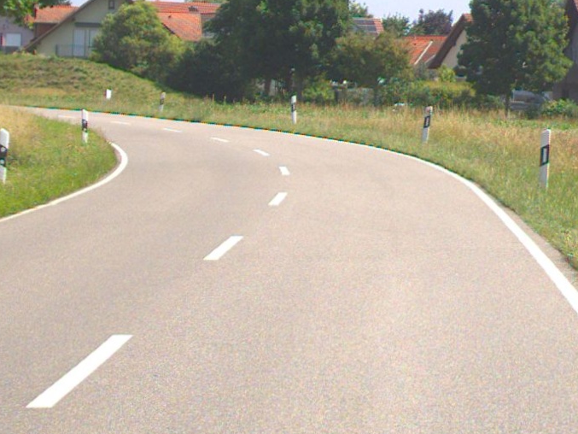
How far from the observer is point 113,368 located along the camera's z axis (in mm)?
15664

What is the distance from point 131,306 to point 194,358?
362 centimetres

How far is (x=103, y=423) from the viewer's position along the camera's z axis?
43.4 ft

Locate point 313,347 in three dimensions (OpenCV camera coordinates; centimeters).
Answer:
(15, 75, 1698)

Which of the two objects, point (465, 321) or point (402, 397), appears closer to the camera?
point (402, 397)

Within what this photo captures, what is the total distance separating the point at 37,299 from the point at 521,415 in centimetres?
752

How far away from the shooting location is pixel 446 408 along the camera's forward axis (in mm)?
13773

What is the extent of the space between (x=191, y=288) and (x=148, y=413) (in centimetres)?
803

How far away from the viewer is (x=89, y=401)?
14071 millimetres

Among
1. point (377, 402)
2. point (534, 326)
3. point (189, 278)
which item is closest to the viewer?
point (377, 402)

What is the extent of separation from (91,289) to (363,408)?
8.01m

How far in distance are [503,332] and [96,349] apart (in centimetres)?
272

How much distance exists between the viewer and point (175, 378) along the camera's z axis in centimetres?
1514

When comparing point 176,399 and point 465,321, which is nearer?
point 176,399

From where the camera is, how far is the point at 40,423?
13203 mm

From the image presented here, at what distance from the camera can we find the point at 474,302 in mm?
20475

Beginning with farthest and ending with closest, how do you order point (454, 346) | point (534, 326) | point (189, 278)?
point (189, 278)
point (534, 326)
point (454, 346)

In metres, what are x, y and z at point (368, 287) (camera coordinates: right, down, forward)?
(0.60, 0.52, 21.92)

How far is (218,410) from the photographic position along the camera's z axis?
45.0 ft

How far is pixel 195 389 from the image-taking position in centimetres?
1470

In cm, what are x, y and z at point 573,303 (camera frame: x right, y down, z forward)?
(199, 60, 2045)

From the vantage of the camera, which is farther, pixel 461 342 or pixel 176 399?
pixel 461 342

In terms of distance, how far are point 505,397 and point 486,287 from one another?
25.4 ft
